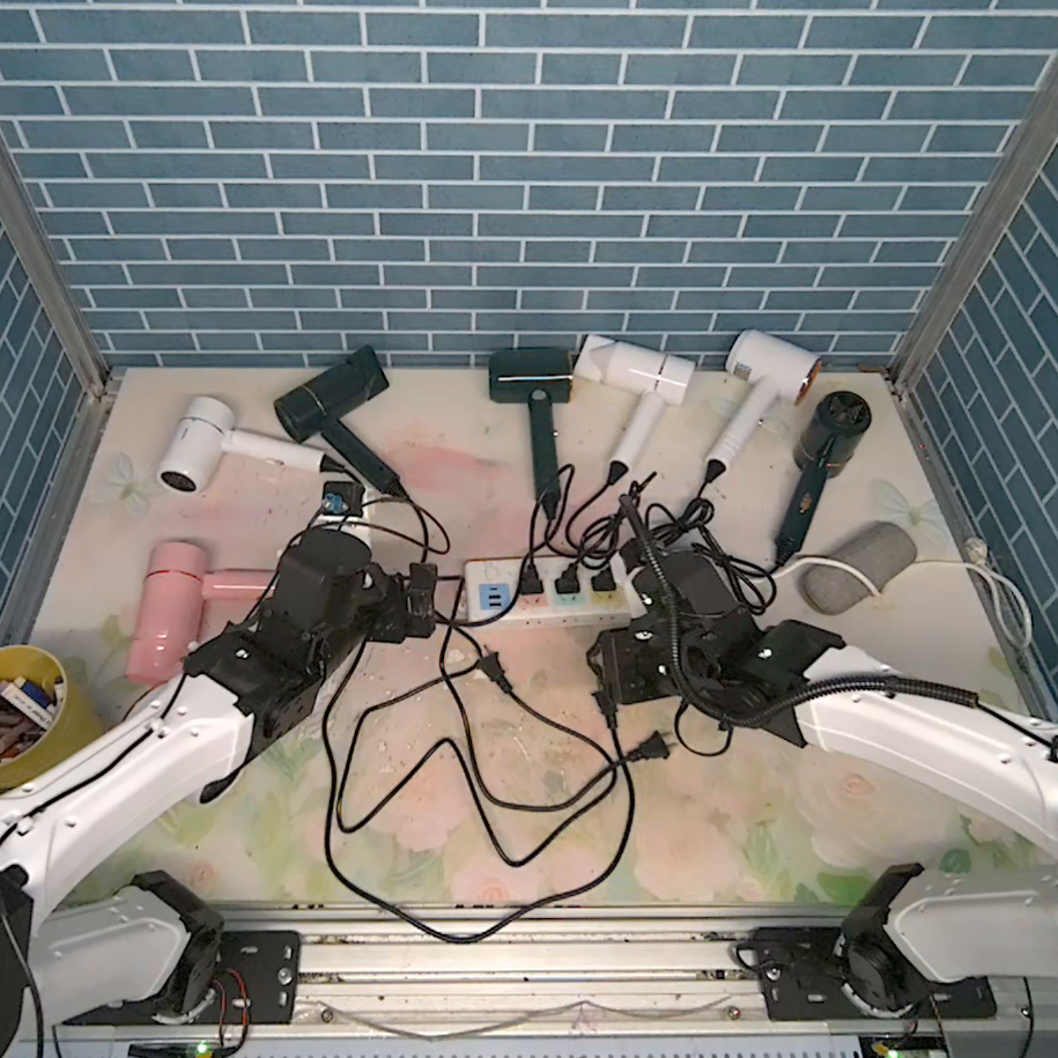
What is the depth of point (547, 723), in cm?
90.7
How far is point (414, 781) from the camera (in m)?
0.87
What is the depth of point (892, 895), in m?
0.67
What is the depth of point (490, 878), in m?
0.81
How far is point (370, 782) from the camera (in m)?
0.87
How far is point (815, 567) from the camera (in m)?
1.00
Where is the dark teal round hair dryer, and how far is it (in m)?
(827, 446), 1.073 m
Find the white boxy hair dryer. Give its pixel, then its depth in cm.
(635, 430), 112.9 cm
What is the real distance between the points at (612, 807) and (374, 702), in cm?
26.8
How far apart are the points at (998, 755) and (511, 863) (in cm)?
46.4
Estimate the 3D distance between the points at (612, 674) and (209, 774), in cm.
37.8
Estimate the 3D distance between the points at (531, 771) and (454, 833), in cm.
9.8
